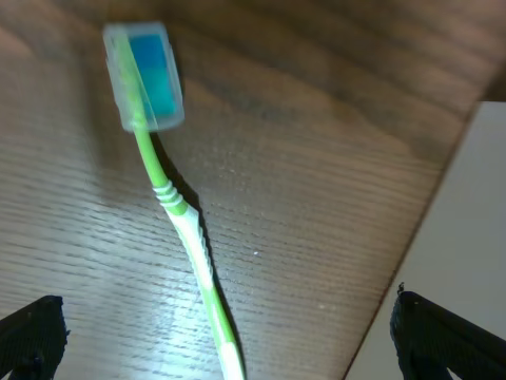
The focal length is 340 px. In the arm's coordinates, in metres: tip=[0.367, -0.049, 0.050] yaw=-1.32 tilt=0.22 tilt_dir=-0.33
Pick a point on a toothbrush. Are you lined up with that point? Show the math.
Toothbrush: at (182, 214)
Spot straight below the gripper: (203, 228)
Gap right in the image ≈ -0.009 m
Gap up in the image ≈ 0.008 m
Image right, in the arm's axes = (cos(yaw), sin(yaw)) = (cos(-1.32), sin(-1.32)) = (0.248, -0.969)
Image up, in the arm's axes = (-sin(yaw), cos(yaw)) = (0.969, 0.248)
Move = gap right × image right + gap up × image up = -0.009 × (0.248, -0.969) + 0.008 × (0.969, 0.248) = (0.006, 0.011) m
New position = tip + move = (0.367, -0.049) + (0.006, 0.011) = (0.373, -0.038) m
Distance to move = √(0.006² + 0.011²) = 0.013 m
Lined up (within 0.02 m)? 0.013 < 0.02, so yes
